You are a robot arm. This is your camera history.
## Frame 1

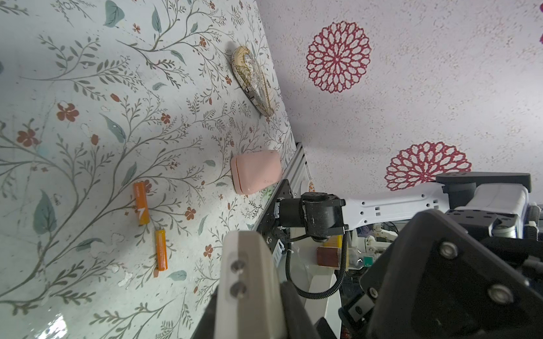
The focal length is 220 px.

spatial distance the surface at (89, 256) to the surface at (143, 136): 126 millimeters
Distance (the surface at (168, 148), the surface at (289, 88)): 521 millimeters
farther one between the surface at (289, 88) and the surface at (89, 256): the surface at (289, 88)
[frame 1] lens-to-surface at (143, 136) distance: 246 millimeters
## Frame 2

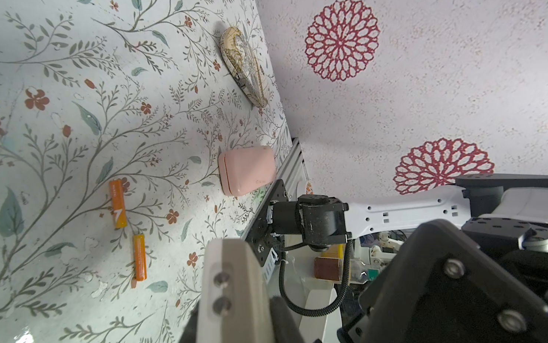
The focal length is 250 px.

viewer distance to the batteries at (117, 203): 220 millimeters
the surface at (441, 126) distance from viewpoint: 664 millimeters
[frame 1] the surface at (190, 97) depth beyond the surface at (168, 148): 46 millimeters
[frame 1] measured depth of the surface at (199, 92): 338 millimeters
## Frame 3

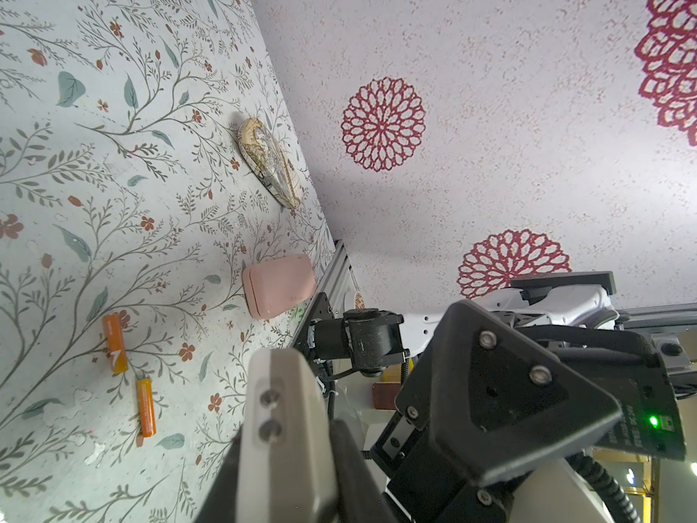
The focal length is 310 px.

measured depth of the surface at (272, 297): 389 millimeters
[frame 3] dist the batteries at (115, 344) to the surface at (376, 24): 650 millimeters
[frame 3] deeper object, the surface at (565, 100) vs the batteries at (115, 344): the surface at (565, 100)
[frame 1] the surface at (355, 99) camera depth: 664 millimeters
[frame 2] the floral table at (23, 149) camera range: 162 millimeters
